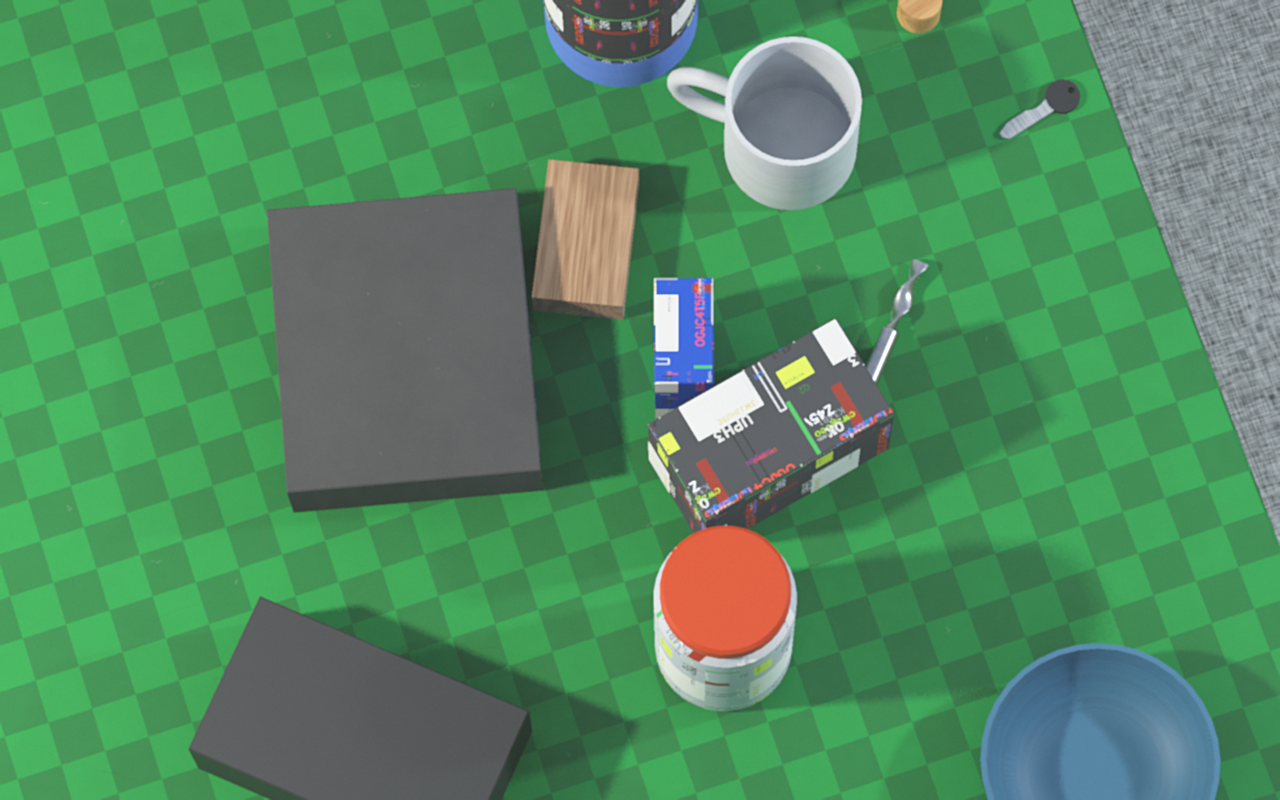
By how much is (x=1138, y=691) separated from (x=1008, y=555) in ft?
0.351

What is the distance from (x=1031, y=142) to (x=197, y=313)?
19.10 inches

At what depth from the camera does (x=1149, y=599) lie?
103.92 inches

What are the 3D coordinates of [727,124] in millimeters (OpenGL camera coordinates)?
(49, 154, -2646)

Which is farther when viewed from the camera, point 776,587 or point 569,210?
point 569,210

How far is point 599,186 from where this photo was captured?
105.49 inches

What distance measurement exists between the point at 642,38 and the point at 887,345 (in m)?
0.221

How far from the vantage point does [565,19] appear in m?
2.649

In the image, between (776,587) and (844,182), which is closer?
(776,587)

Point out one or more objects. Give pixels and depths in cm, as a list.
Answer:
- key (1049, 105): 271.4 cm

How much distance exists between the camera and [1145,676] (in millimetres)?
2605

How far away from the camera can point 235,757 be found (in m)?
2.563

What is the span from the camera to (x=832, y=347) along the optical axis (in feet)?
8.529

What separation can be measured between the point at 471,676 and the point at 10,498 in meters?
0.279

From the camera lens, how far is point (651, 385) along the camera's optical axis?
8.777 ft

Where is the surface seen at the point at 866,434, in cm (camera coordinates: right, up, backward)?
(12.4, -1.9, -260.0)

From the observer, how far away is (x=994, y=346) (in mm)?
2680
